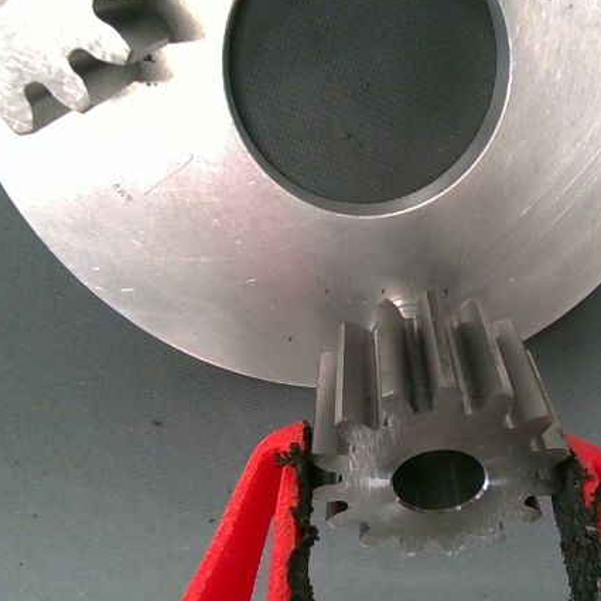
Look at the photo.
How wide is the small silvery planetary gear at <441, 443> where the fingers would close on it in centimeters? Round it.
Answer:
Approx. 4cm.
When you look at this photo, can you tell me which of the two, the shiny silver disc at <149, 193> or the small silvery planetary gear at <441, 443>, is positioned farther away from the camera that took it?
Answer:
The shiny silver disc.
